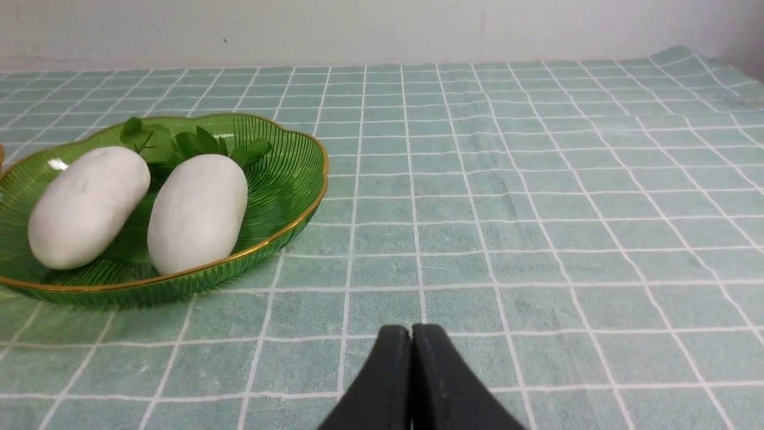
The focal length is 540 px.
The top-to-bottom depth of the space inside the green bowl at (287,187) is 3.8 cm.
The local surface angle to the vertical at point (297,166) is 47°.
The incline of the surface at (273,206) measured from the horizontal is 5°.
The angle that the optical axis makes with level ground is 33°.
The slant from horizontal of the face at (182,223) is 25°.
